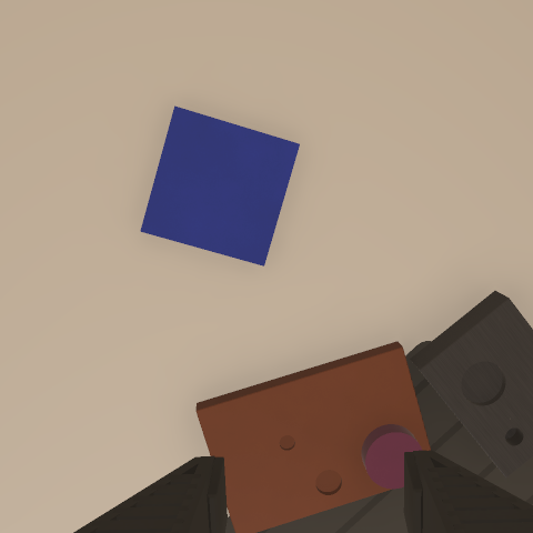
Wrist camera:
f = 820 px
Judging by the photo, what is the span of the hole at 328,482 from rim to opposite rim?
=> 1.7 cm
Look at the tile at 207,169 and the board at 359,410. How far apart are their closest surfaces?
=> 7.2 cm
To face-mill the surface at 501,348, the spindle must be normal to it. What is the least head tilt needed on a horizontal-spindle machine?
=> 90°
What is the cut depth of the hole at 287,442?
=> 0.3 cm
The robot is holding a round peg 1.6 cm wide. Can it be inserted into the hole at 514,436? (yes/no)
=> no
